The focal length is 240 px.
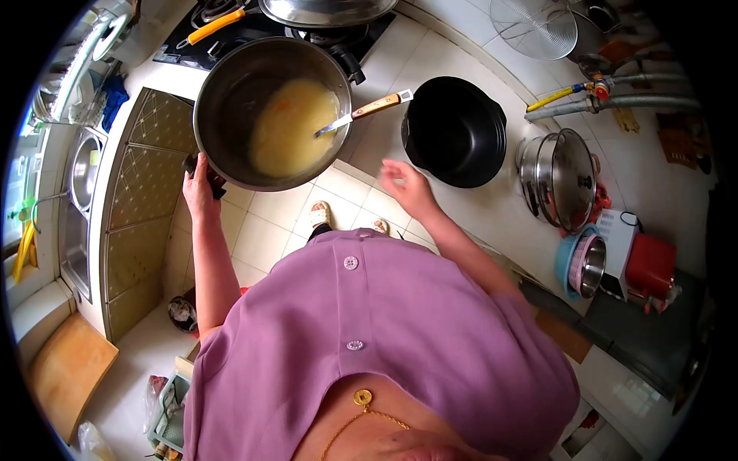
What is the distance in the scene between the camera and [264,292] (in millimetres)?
229

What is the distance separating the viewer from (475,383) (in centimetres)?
15.4

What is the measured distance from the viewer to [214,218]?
336 millimetres

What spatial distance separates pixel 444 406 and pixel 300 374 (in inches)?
4.73

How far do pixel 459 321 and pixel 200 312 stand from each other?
39.6cm

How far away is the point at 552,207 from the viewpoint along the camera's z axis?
0.468m

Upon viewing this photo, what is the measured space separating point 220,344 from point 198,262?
18.8 cm

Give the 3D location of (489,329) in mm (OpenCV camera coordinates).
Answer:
(113, 78, 184)

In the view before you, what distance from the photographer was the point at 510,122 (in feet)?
2.011

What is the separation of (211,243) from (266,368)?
0.250 metres

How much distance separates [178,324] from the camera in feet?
3.343

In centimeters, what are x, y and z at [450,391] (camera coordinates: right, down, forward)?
(6.9, 11.9, 15.4)

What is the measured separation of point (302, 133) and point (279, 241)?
0.888 m

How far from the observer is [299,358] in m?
0.182

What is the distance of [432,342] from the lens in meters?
0.194

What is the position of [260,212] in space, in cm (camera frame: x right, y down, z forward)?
(-57.0, -17.4, 119.6)

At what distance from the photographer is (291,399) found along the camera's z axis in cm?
14.9
